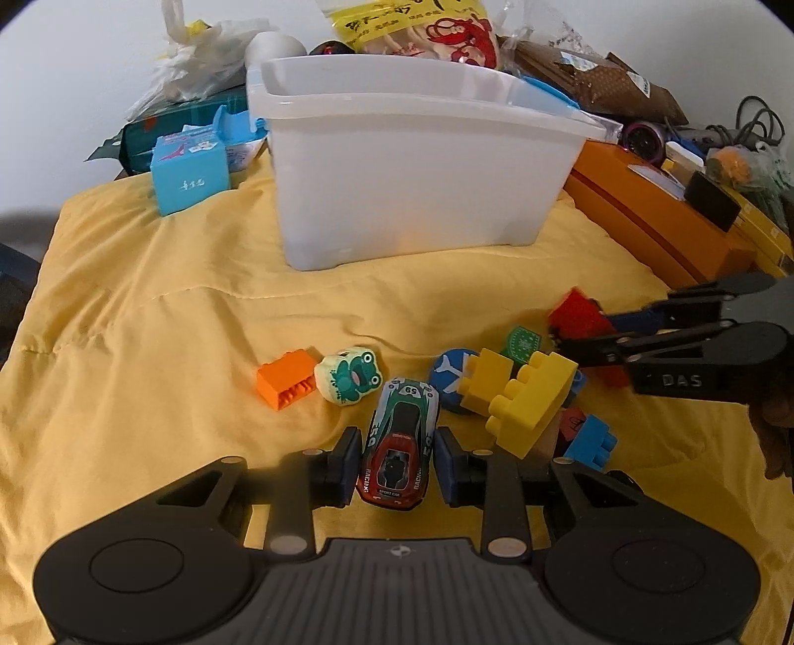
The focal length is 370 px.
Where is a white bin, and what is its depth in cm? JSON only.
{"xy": [407, 163], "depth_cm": 21.6}
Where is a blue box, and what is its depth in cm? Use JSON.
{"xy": [191, 173], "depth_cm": 28.8}
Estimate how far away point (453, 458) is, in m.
0.110
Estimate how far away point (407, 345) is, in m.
0.219
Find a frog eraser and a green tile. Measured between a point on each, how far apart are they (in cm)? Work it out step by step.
Frog eraser: pixel (350, 375), depth ≈ 18.4 cm
Green tile: pixel (524, 340), depth ≈ 20.8 cm
Gap across the image ≈ 10.0 cm
Depth gap = 20.8 - 18.4 = 2.4 cm
Total distance = √(gap across the image² + depth gap²) = √(10.0² + 2.4²) = 10.3 cm
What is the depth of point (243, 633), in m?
0.038
